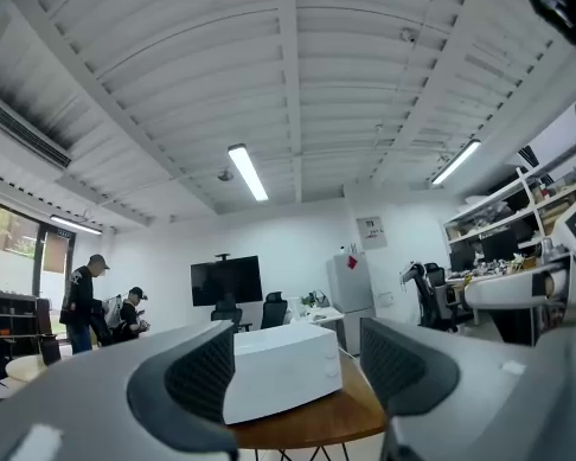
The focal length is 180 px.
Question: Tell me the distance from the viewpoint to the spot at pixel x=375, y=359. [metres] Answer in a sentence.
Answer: From the viewpoint of this photo, the spot at pixel x=375, y=359 is 0.068 m away.

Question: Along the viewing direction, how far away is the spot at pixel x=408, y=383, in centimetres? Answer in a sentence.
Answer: The depth of the spot at pixel x=408, y=383 is 4.4 cm.

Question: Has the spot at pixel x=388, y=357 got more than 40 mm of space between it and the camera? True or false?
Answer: true

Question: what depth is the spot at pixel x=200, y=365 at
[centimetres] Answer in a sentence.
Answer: From the viewpoint of this photo, the spot at pixel x=200, y=365 is 5.6 cm away.

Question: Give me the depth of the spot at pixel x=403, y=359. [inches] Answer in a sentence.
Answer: The z-distance from the camera to the spot at pixel x=403, y=359 is 1.9 in.

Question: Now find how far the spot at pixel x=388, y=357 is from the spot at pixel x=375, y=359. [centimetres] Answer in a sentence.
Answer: The spot at pixel x=375, y=359 and the spot at pixel x=388, y=357 sit about 1.3 cm from each other.

